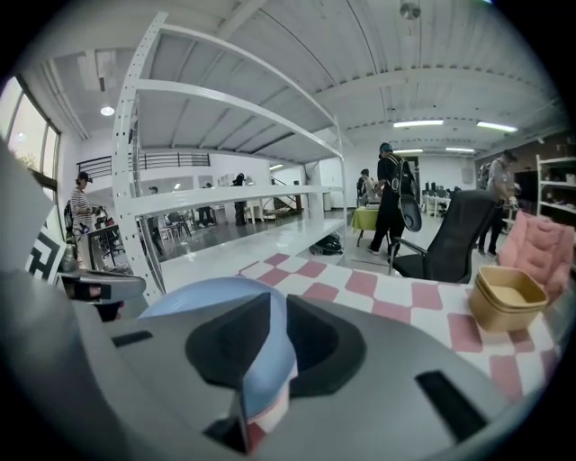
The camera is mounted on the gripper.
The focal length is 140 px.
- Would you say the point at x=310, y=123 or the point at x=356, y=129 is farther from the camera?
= point at x=356, y=129
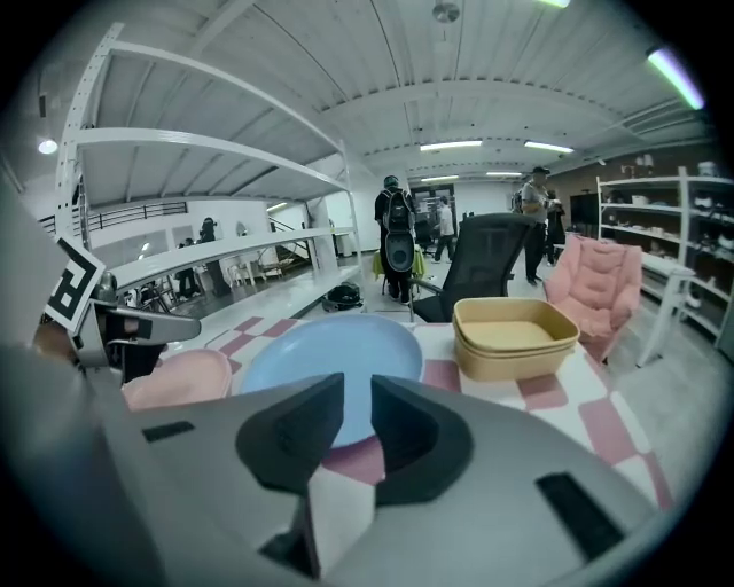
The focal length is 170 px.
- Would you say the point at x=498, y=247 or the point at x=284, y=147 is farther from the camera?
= point at x=284, y=147
